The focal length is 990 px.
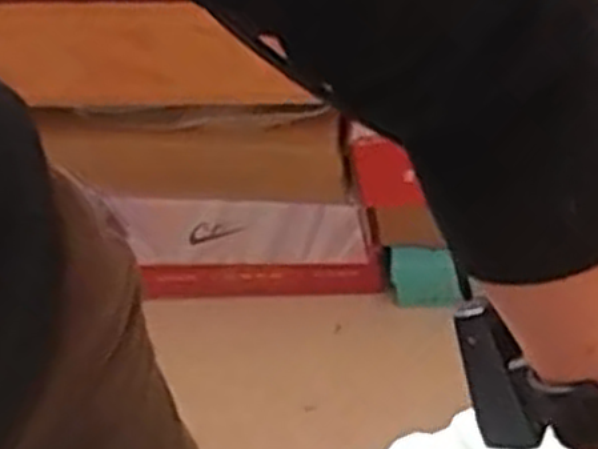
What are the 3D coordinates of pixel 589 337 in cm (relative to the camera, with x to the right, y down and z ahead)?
(10.4, 4.1, 34.6)

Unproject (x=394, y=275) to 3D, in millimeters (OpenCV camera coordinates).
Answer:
(119, 63, 1242)

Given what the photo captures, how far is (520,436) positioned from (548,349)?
0.072 metres

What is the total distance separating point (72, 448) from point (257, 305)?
26.67 inches

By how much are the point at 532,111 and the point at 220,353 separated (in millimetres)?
1008

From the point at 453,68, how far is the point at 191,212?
2.836 ft

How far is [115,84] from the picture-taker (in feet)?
2.899

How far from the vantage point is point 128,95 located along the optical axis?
35.50 inches

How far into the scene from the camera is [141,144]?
95.6 cm

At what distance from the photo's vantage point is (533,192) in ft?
1.041

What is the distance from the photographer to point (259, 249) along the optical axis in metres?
1.178

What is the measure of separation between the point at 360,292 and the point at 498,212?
966 millimetres

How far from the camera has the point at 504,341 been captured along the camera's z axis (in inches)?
15.87

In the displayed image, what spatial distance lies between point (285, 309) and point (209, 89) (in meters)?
0.452

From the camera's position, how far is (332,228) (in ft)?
3.800

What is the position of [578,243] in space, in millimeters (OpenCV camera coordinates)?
(94, 6, 325)

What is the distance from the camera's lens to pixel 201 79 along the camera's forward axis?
89.2 centimetres

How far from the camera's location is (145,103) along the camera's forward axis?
35.98 inches
